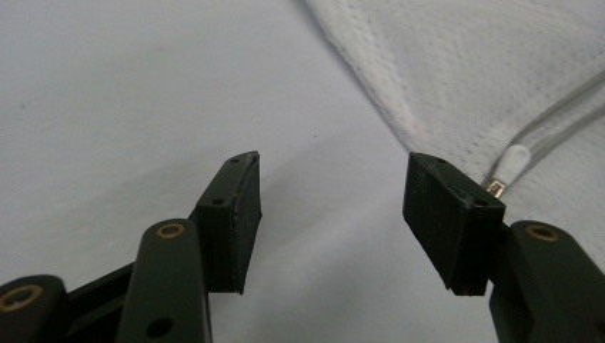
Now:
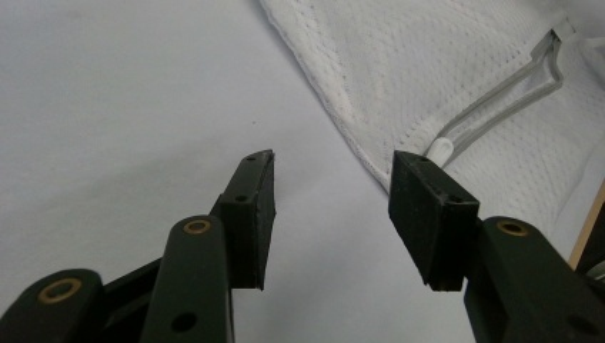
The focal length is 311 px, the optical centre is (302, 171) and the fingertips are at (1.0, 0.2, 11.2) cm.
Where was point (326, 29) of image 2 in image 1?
[383, 41]
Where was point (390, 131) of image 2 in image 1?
[456, 141]
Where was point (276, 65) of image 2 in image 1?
[335, 80]
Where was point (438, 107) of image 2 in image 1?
[510, 113]
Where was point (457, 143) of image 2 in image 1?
[534, 150]
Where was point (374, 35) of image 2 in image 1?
[435, 43]
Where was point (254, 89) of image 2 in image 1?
[314, 104]
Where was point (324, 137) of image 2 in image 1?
[385, 149]
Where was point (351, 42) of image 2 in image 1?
[411, 52]
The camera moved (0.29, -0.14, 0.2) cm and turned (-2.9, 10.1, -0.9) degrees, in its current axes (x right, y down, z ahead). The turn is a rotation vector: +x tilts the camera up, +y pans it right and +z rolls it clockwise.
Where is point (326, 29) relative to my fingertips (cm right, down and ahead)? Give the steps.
Same point in image 1: (383, 41)
Lens distortion: small
Corrected for the turn = (383, 41) rotated by (2.9, -10.1, 0.9) degrees = (330, 27)
Disparity in x = 330 − 326 = 4 px, too small to triangulate
Depth by eye ≈ 16.5 cm
Right of the camera = (x − centre x) × depth / focal length = (326 − 302) × 16.5 / 311 = 1.3 cm
Down from the camera = (y − centre y) × depth / focal length = (29 − 171) × 16.5 / 311 = -7.5 cm
Offset = (right, down, depth) − fingertips = (1.3, -7.5, 16.5) − (1.0, 0.2, 11.2) = (0.3, -7.7, 5.3) cm
Is that point where the fingertips would close? no
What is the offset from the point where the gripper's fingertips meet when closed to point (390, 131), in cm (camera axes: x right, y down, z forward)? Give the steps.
Same point in image 1: (456, 141)
Lens distortion: small
Corrected for the turn = (456, 141) rotated by (2.9, -10.1, 0.9) degrees = (394, 129)
Disparity in x = 394 − 390 = 4 px, too small to triangulate
Depth by eye ≈ 16.7 cm
Right of the camera = (x − centre x) × depth / focal length = (390 − 302) × 16.7 / 311 = 4.7 cm
Down from the camera = (y − centre y) × depth / focal length = (131 − 171) × 16.7 / 311 = -2.1 cm
Offset = (right, down, depth) − fingertips = (4.7, -2.1, 16.7) − (1.0, 0.2, 11.2) = (3.7, -2.3, 5.5) cm
Is that point where the fingertips would close? no
